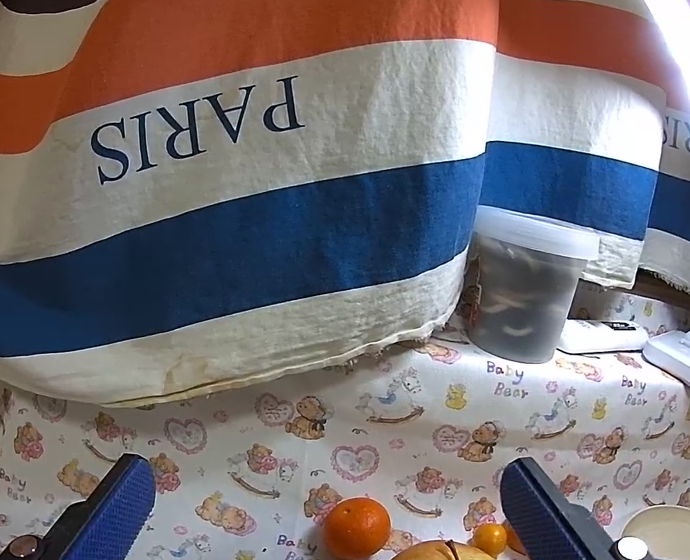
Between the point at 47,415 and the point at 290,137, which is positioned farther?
the point at 47,415

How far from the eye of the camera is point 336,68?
0.216 meters

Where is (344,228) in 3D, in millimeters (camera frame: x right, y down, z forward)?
(0, -29, 233)

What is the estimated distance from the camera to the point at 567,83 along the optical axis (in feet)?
0.945

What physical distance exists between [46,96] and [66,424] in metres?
0.263

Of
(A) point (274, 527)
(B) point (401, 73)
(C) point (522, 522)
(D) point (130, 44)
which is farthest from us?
(A) point (274, 527)

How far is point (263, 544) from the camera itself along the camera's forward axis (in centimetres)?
25.4

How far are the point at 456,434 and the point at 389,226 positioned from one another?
161 millimetres

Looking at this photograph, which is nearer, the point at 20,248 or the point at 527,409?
the point at 20,248

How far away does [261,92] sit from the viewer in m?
0.216

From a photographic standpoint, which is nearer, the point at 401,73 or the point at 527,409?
the point at 401,73

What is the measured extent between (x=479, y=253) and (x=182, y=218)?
8.23 inches

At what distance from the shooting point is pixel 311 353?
0.784ft

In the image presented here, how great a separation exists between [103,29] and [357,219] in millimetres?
186

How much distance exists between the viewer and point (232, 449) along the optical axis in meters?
0.282

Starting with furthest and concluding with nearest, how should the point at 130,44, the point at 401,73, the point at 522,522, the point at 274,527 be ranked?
the point at 274,527
the point at 401,73
the point at 130,44
the point at 522,522

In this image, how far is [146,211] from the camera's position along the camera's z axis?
0.213 m

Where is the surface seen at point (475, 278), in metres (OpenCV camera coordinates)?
(0.103, -0.003, 0.317)

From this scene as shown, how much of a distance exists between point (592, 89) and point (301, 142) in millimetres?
255

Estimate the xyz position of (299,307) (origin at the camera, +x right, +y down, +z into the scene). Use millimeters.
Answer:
(-26, 15, 234)

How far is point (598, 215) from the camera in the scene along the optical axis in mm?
304

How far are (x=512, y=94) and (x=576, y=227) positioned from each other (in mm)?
125

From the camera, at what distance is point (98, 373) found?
0.695 feet
